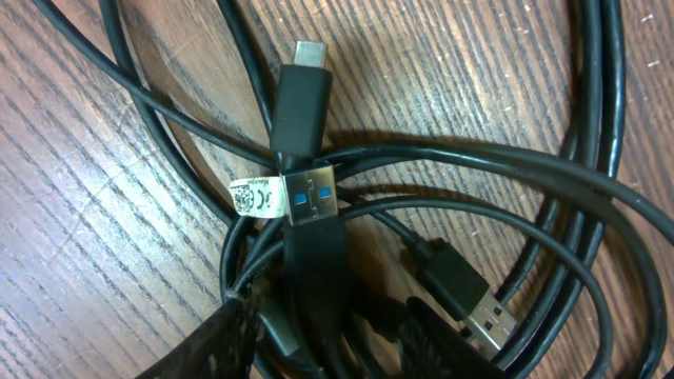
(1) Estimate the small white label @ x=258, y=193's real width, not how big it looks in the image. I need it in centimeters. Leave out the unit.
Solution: 1.1
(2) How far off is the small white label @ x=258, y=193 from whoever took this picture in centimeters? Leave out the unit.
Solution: 9.1
